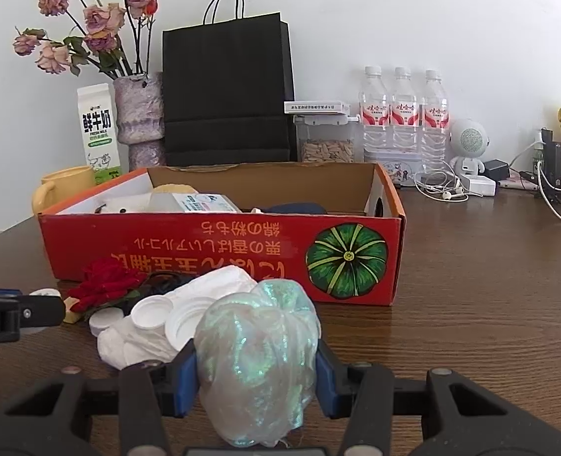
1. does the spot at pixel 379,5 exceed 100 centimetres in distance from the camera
No
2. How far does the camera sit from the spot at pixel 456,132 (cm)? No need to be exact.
66 centimetres
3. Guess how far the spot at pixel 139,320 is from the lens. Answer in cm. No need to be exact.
21 centimetres
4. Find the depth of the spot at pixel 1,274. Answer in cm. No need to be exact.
35 centimetres
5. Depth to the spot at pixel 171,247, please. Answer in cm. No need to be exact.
28 centimetres
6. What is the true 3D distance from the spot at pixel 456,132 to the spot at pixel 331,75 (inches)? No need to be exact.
11 inches
